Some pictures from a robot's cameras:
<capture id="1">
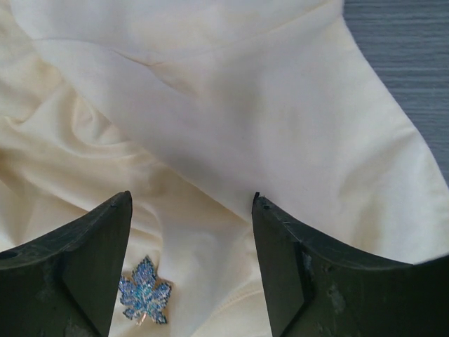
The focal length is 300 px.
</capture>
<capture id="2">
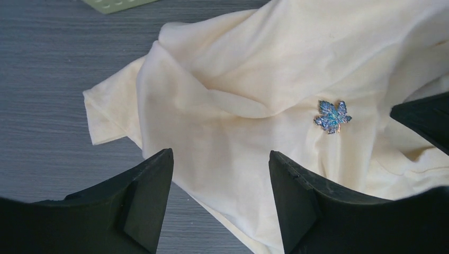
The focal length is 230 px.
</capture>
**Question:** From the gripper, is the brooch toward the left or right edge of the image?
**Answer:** right

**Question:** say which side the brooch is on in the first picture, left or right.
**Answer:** left

